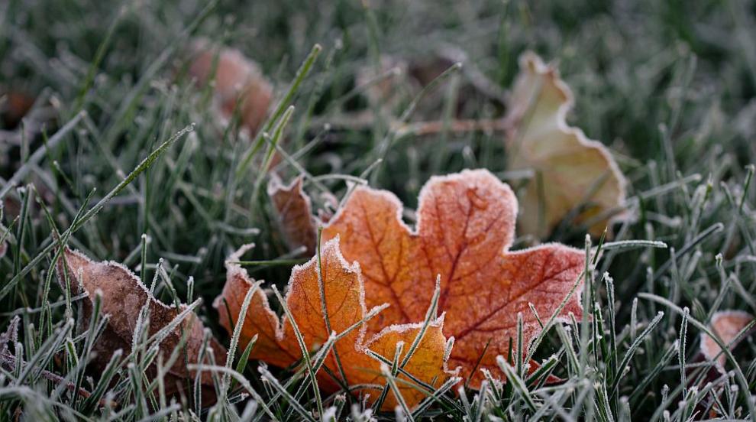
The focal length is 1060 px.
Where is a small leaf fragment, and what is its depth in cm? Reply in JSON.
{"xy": [127, 315], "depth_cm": 26.8}
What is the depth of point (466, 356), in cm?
27.6
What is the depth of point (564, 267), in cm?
27.3
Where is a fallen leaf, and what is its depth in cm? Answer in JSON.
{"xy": [460, 264], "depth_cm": 28.4}
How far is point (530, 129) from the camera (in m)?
0.366
